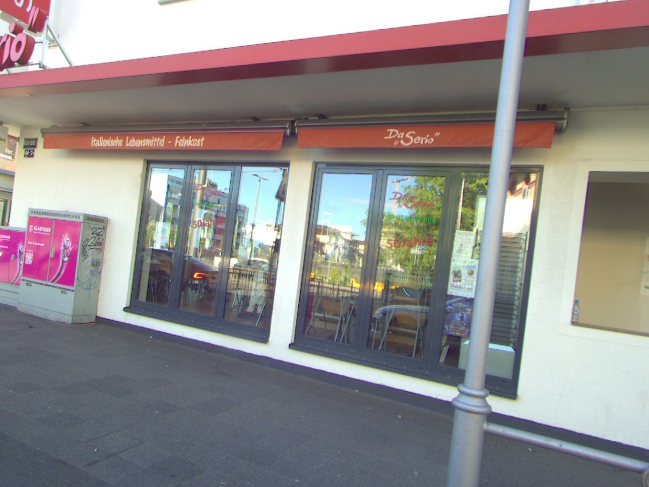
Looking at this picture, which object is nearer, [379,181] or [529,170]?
[529,170]

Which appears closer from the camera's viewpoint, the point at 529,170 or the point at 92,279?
the point at 529,170

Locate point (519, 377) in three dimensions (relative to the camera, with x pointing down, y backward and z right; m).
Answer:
(1.37, -5.44, 2.05)

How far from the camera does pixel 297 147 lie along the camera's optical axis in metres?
6.60

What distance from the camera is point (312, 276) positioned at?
6.53 metres

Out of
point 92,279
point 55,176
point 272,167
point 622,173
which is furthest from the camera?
point 55,176

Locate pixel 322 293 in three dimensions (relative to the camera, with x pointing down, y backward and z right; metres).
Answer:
(0.71, -7.15, -0.05)

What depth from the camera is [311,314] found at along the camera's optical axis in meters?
6.83

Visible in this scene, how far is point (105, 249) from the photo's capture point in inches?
308

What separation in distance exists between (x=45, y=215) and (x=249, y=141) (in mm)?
3978

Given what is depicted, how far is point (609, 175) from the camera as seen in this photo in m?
5.41

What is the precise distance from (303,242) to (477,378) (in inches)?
101

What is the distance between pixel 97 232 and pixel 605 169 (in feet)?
22.8

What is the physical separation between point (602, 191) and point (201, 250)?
30.5 feet

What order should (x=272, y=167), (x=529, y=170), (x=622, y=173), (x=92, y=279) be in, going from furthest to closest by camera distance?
1. (x=92, y=279)
2. (x=272, y=167)
3. (x=529, y=170)
4. (x=622, y=173)

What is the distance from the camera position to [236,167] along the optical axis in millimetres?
7044

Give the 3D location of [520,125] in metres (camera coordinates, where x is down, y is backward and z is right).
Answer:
(-0.46, -2.13, 0.79)

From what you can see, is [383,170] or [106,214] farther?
[106,214]

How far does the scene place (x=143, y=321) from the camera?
739 centimetres

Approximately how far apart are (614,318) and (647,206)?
1.45 meters

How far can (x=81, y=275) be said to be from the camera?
7419mm

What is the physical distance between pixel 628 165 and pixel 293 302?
3868mm

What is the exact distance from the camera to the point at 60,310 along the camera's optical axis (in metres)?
7.42
